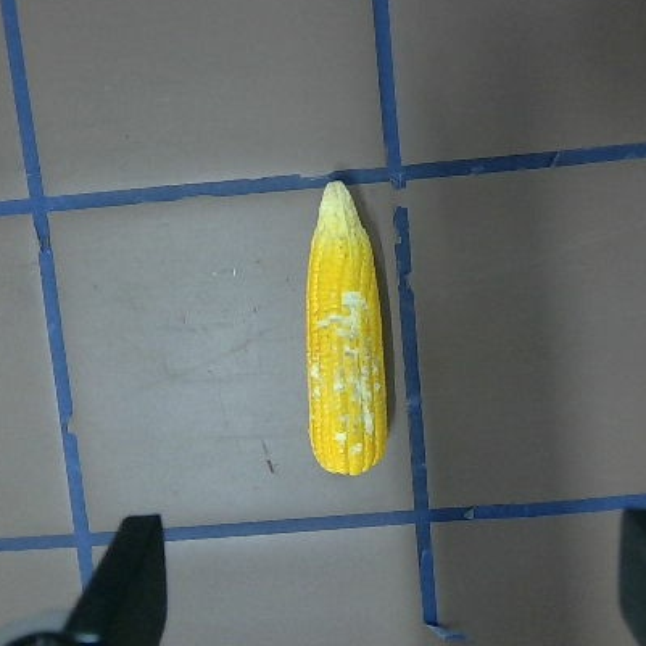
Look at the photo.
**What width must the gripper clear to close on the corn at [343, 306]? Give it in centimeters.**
4.5 cm.

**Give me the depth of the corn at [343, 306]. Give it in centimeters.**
44.4 cm.

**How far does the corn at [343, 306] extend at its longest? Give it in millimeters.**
179 mm.

